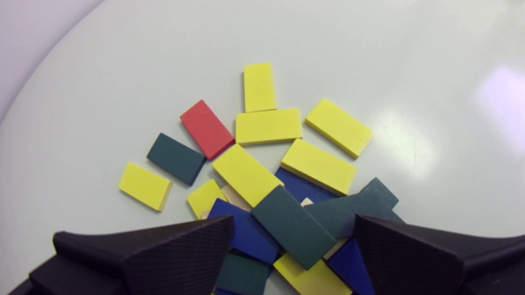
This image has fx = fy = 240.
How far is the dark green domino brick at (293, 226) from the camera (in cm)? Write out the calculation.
Real size ≈ 4.1 cm
Edges: (264, 197), (322, 256)
Size in pixels = √((322 - 264)² + (256 - 197)²) = 83 px
Depth = focal length · real size / size in pixels = 240 · 4.1 / 83 = 11.9 cm
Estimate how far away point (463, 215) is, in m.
0.13
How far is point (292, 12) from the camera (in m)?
0.19
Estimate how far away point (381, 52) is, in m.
0.18
